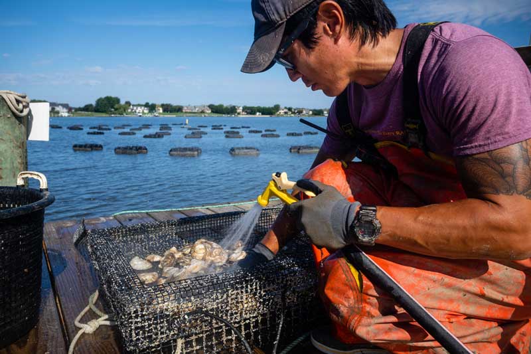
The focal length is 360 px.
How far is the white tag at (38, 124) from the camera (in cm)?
327.9
